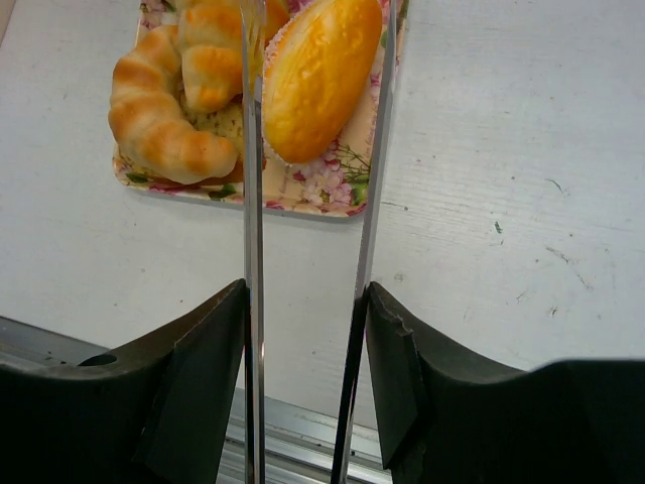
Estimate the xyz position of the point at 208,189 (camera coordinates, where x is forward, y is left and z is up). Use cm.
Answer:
(30.2, 8.8, 4.5)

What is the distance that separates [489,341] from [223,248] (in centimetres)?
20.2

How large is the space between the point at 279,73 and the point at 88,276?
0.776 ft

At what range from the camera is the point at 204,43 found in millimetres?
242

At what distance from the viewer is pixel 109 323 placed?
1.064ft

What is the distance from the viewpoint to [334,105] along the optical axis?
0.801 feet

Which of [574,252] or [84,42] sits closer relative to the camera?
[574,252]

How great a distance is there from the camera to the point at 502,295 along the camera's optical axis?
25.9 cm

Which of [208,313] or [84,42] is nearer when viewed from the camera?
[208,313]

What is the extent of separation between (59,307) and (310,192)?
24.1 cm

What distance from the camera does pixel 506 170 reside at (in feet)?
0.863

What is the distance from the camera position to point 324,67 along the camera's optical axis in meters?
0.235

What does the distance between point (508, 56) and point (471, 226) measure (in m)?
0.119

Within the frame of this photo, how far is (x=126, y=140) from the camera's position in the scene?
25.6 centimetres

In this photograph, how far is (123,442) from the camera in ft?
0.197

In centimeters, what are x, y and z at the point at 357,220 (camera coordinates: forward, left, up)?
(28.3, -2.5, 2.0)

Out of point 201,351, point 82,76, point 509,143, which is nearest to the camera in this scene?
point 201,351

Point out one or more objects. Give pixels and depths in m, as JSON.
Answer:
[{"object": "croissant", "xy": [161, 126], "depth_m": 0.253}, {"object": "oval loaf", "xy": [320, 76], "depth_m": 0.235}]
